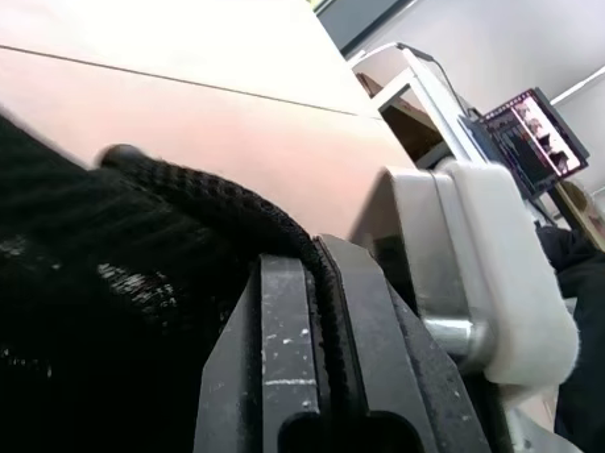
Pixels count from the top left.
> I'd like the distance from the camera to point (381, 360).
6.1cm
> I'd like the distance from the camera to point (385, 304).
7.0cm
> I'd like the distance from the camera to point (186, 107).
33.3cm
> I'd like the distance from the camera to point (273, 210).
9.0cm
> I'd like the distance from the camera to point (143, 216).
9.1cm
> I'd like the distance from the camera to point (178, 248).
8.9cm
